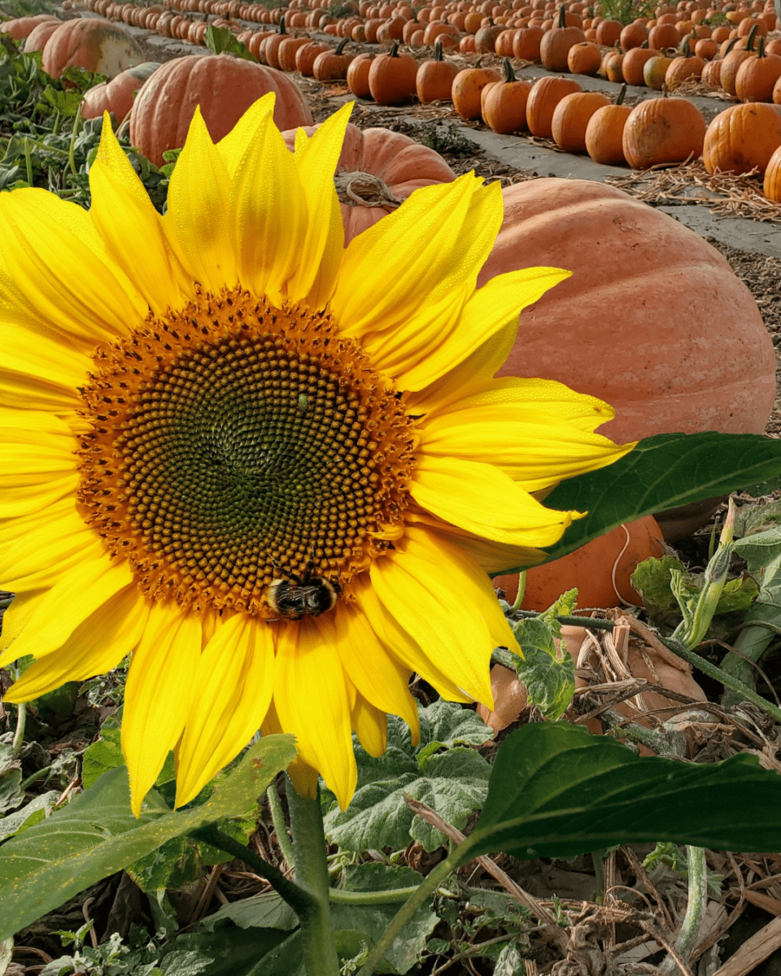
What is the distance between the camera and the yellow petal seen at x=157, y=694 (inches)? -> 14.6 inches from the camera.
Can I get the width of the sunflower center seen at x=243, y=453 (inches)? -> 3.4 inches or so.
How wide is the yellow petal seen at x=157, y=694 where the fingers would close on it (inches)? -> The yellow petal seen at x=157, y=694: about 0.7 inches.
